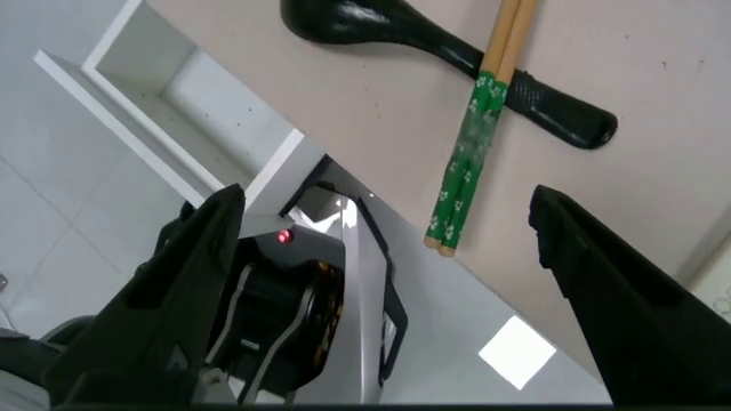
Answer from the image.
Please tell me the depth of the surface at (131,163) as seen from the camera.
106.7 centimeters.
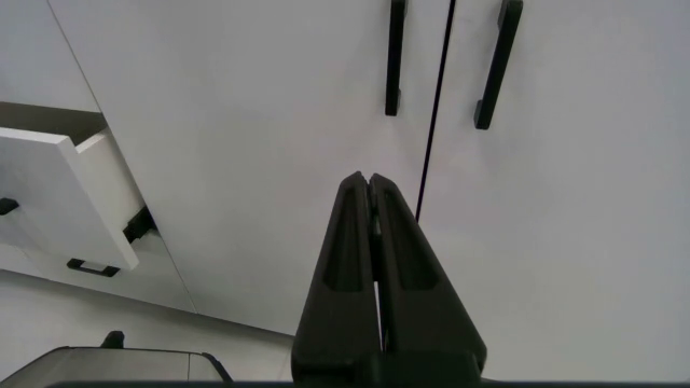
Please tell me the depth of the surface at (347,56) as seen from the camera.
31.7 centimeters.
